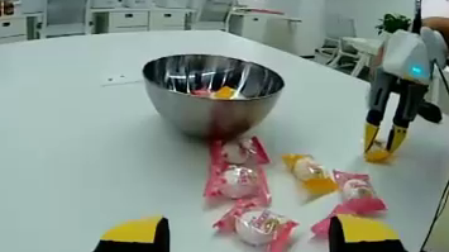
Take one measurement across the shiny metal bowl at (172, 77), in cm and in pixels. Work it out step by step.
Actual size ≈ 15.7 cm
Edges: (149, 96), (278, 96)
Size in pixels = 278 − 149 = 129 px
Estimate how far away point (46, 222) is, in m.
0.172
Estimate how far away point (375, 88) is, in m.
0.369
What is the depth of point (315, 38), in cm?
459.7
